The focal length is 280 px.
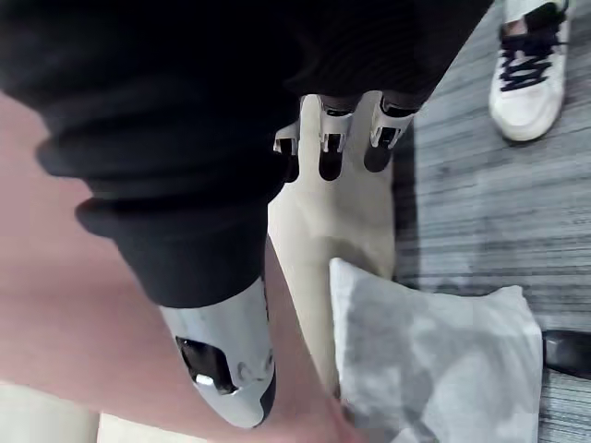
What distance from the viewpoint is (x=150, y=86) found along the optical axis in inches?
1.59

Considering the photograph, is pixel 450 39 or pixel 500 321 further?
pixel 500 321

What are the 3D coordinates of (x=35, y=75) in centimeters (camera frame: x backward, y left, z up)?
(-3.9, 3.6, 2.3)

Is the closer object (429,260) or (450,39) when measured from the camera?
(450,39)

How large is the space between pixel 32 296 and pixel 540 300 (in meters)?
0.614

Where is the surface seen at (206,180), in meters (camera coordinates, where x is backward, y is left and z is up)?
(-0.050, 0.015, 0.009)

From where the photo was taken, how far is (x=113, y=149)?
0.148 feet

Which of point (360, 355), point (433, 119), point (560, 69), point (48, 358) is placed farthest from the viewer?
point (433, 119)

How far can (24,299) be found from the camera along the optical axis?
119 millimetres

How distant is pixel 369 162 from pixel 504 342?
40.5cm

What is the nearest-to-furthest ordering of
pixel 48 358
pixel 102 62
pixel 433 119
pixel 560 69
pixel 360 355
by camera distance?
pixel 102 62 → pixel 48 358 → pixel 360 355 → pixel 560 69 → pixel 433 119

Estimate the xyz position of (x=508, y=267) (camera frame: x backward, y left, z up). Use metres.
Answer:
(-0.482, -0.381, -0.060)

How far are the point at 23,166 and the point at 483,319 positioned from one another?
52.8 centimetres

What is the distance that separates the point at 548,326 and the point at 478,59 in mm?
518

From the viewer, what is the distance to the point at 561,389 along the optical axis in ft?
1.309

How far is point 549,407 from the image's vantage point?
0.401m

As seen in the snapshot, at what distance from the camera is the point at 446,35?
62mm

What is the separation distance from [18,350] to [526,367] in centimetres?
55.3

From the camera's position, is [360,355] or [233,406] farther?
[360,355]

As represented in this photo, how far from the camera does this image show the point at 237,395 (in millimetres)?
76

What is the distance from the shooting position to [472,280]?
1.674ft

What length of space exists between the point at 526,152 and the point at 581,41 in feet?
0.674

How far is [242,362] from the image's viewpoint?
0.072m
